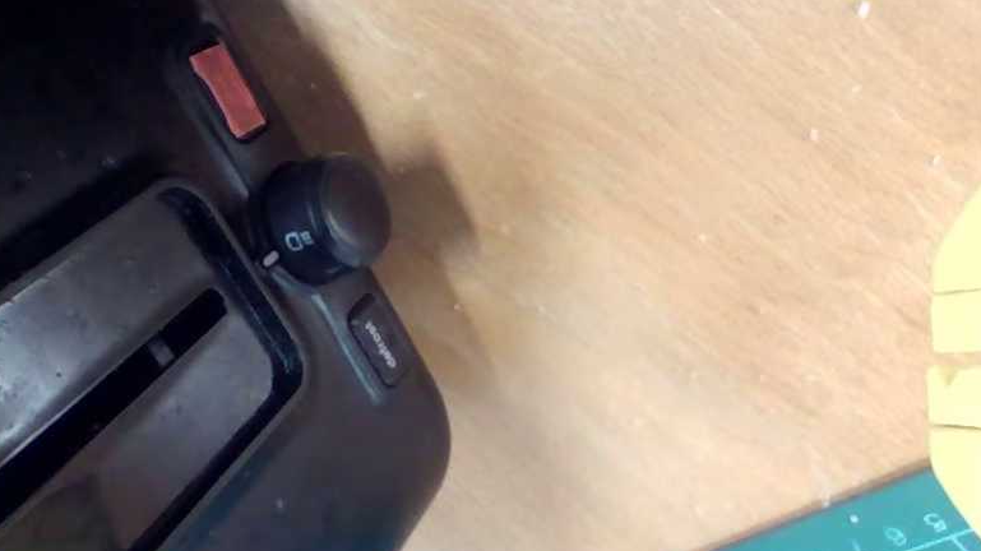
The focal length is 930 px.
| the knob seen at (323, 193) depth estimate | 263mm |
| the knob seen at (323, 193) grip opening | 37mm |
